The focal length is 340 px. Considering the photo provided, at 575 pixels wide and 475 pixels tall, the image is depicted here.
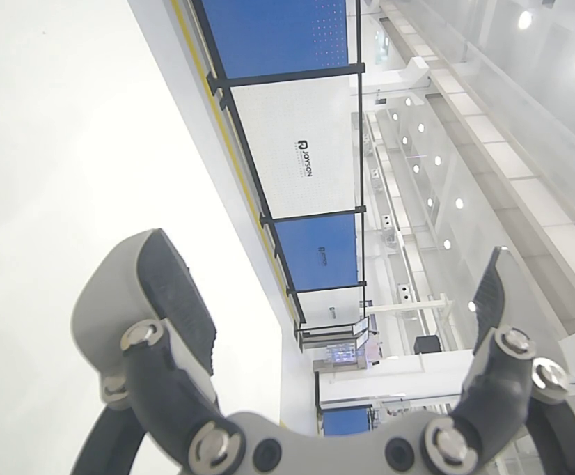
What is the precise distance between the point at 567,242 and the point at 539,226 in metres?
0.321

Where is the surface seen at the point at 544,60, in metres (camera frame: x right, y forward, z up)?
(3.008, 3.250, 2.092)

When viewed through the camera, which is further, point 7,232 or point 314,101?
point 314,101

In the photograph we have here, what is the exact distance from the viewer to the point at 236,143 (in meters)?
2.381

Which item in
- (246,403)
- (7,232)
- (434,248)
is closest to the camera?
(7,232)

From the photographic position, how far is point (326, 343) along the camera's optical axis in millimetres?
4180

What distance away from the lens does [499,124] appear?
4048 millimetres

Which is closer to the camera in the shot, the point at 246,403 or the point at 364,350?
the point at 246,403

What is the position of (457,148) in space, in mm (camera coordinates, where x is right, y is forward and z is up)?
(2821, 4844, 1477)

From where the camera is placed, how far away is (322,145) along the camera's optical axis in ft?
7.466

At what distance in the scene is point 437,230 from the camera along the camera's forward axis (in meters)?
5.675

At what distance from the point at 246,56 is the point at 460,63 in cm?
453.6

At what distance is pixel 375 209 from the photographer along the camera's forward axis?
243.76 inches

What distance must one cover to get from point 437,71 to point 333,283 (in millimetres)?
4108

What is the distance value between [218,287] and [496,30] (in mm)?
5449

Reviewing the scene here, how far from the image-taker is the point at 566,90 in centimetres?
299.9

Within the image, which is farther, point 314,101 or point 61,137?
point 314,101

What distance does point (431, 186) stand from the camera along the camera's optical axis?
6011 millimetres

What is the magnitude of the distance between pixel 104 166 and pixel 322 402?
4773 mm

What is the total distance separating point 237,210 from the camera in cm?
237.9

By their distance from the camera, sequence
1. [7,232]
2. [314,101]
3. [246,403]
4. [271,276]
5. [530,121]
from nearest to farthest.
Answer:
1. [7,232]
2. [246,403]
3. [314,101]
4. [271,276]
5. [530,121]

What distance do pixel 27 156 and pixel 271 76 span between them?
2.159m

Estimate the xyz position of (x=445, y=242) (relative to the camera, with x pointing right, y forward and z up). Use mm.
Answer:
(2951, 5509, -100)
